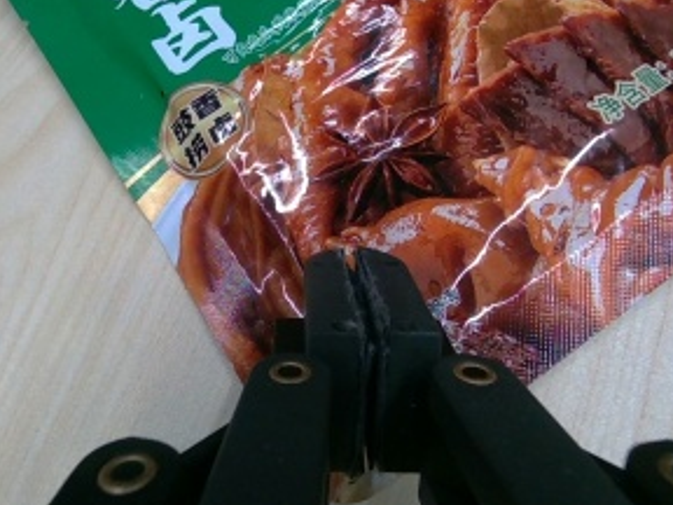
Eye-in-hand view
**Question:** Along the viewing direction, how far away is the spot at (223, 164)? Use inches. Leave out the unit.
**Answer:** 4.7

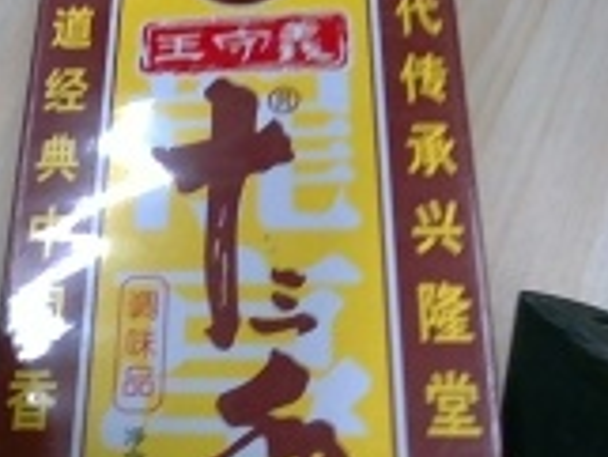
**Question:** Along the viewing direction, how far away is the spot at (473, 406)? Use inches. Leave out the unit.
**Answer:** 3.6

